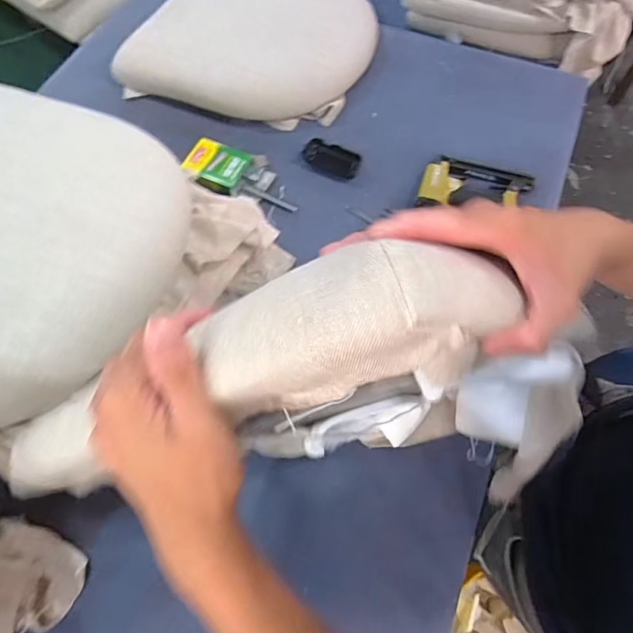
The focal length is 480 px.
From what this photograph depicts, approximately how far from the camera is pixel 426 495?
0.66 m

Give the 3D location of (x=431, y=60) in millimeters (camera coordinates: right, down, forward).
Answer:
(246, -546, 930)

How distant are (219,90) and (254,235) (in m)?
0.37

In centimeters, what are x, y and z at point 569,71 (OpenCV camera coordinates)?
(54.8, -53.2, 91.1)

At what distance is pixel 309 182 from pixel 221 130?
0.741 feet

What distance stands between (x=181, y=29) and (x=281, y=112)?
239 millimetres

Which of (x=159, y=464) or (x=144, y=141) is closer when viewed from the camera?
(x=159, y=464)

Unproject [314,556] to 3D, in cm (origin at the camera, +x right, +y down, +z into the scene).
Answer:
(0.5, 29.8, 65.4)

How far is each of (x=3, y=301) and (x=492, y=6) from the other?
0.96 m

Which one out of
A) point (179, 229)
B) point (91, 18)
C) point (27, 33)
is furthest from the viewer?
point (27, 33)

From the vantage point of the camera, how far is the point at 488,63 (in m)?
0.93

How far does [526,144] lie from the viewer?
2.746 ft

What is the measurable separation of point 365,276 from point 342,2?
0.98 metres

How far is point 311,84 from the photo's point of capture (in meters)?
0.90

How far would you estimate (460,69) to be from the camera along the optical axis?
919mm

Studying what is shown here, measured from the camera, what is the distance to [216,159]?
868mm

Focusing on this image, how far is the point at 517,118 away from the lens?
859 mm

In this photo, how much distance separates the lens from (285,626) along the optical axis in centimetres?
29.2

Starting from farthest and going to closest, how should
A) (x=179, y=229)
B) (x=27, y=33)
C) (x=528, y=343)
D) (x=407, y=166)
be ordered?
(x=27, y=33), (x=407, y=166), (x=179, y=229), (x=528, y=343)

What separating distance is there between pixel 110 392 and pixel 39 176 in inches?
18.99

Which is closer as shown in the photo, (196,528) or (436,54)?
(196,528)

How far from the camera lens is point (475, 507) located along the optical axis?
646 millimetres

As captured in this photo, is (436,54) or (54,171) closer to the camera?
(54,171)
